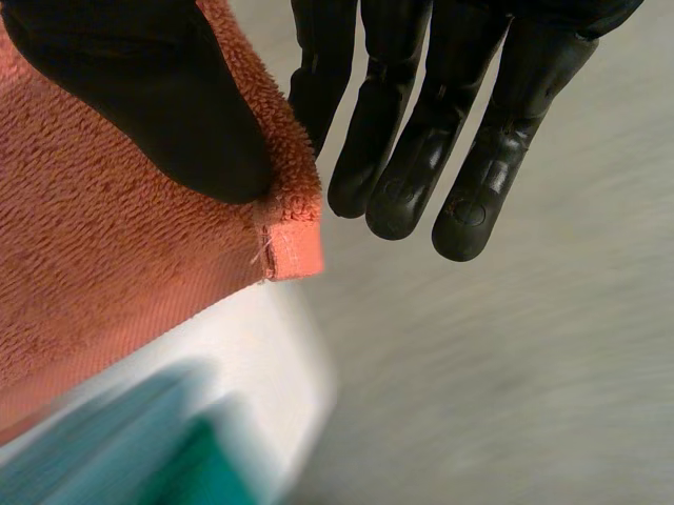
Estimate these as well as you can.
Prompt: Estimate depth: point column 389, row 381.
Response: Roughly 66.8cm

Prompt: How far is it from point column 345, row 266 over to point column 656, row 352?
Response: Roughly 42.6cm

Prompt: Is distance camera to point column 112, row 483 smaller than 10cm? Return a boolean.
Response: False

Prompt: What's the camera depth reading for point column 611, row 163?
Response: Roughly 49.2cm

